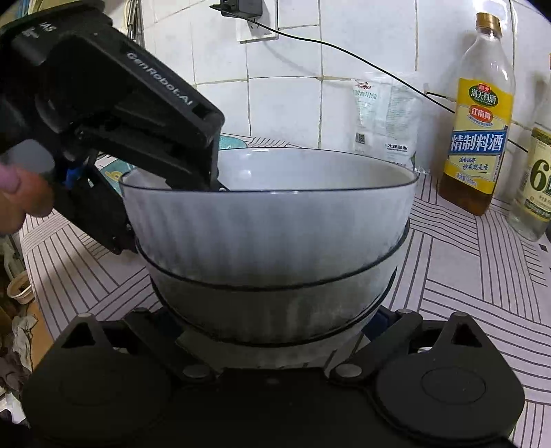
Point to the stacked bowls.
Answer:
[269, 241]

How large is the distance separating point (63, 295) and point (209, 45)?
542 mm

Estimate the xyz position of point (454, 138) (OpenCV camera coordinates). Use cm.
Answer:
(22.4, -12.5, 24.3)

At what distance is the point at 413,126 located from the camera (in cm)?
28.6

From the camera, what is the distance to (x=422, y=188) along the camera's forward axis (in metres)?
0.309

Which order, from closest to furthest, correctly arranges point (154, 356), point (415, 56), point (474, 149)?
1. point (154, 356)
2. point (474, 149)
3. point (415, 56)

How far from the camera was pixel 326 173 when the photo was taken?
0.495ft

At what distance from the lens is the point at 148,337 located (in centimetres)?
6.9

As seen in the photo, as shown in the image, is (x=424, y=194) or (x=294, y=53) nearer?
(x=424, y=194)

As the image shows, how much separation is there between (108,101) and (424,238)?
0.847 feet

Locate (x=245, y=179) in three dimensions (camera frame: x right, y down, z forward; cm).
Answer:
(-1.9, -3.7, 15.6)

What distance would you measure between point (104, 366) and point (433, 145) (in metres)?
0.429

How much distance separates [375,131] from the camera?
0.308 m

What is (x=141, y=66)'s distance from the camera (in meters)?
0.070

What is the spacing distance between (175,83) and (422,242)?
229 millimetres

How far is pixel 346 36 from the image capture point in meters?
0.295

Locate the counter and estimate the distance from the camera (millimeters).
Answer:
(482, 275), 169 millimeters

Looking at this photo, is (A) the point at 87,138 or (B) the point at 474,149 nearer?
(A) the point at 87,138

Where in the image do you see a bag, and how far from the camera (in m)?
[386,120], 0.296 m

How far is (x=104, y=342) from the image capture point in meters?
0.060
